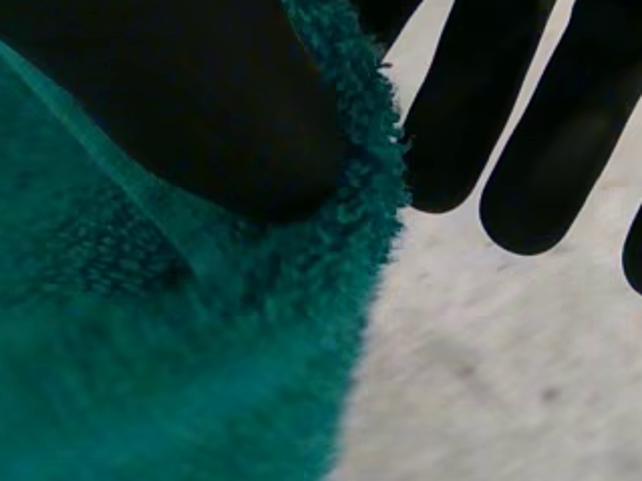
what depth is the spot at pixel [449, 473] at
Around 530 mm

At what distance from the camera does the spot at pixel [443, 379] appear?
Around 550 mm

From this vantage point, how far off is the spot at pixel [429, 423]?
Around 540 mm

